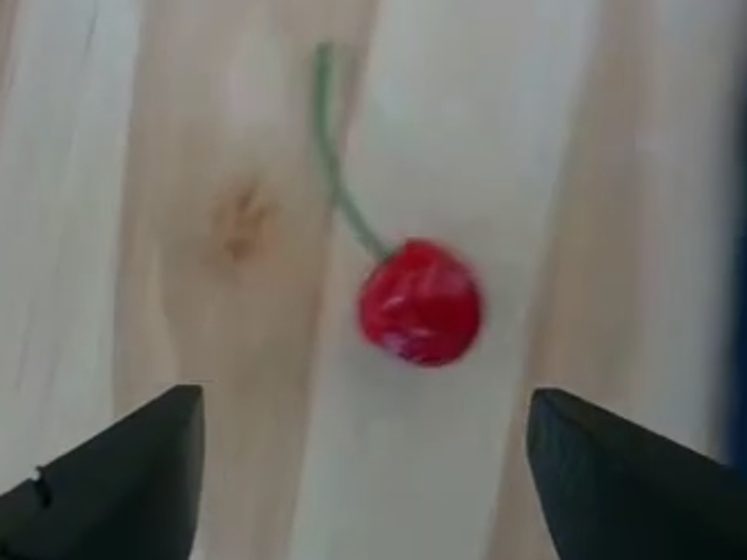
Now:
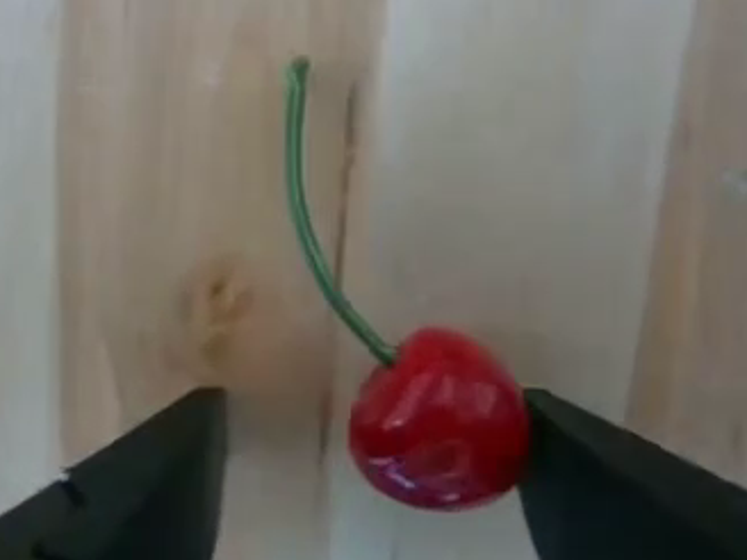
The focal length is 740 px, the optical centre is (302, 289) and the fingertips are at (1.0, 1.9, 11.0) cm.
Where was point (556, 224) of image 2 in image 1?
[492, 177]
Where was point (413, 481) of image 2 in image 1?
[400, 345]
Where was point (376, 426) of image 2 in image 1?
[376, 305]
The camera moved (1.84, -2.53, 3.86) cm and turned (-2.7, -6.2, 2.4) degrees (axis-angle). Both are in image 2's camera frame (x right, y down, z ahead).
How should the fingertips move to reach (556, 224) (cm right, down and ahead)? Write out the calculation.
Same point in image 1: (492, 177)
Lens distortion: small
Corrected for the turn = (492, 177) rotated by (2.7, 6.2, -2.4) degrees = (576, 127)
Disparity in y = 127 - 224 = -97 px
Pixels from centre = 127 - 289 = -162 px
Depth = (focal length * move down - pixels from centre * move ahead) / disparity = (740 * (-2.53) - (-162) * 3.86) / (-97) = (-1872.2 - (-625.32)) / (-97) = -1246.88 / (-97) = 12.9 cm
Right of the camera = (x - centre x) * depth / focal length = (556 - 302) * 12.9 / 740 = 4.4 cm
Down from the camera = (y - centre y) * depth / focal length = (224 - 289) * 12.9 / 740 = -1.1 cm
Offset = (right, down, depth) - fingertips = (4.4, -1.1, 12.9) - (1.0, 1.9, 11.0) = (3.4, -3.0, 1.9) cm
Would the fingertips close on that exact spot? no
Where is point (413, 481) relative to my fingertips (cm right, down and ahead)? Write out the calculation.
Same point in image 1: (400, 345)
Lens distortion: small
Corrected for the turn = (400, 345) rotated by (2.7, 6.2, -2.4) degrees = (484, 305)
Disparity in y = 305 - 481 = -176 px
Pixels from centre = 305 - 289 = 16 px
Depth = (focal length * move down - pixels from centre * move ahead) / disparity = (740 * (-2.53) - 16 * 3.86) / (-176) = (-1872.2 - 61.76) / (-176) = -1933.96 / (-176) = 11.0 cm
Right of the camera = (x - centre x) * depth / focal length = (413 - 302) * 11.0 / 740 = 1.6 cm
Down from the camera = (y - centre y) * depth / focal length = (481 - 289) * 11.0 / 740 = 2.9 cm
Offset = (right, down, depth) - fingertips = (1.6, 2.9, 11.0) - (1.0, 1.9, 11.0) = (0.6, 1.0, 0.0) cm
Would the fingertips close on that exact spot? yes
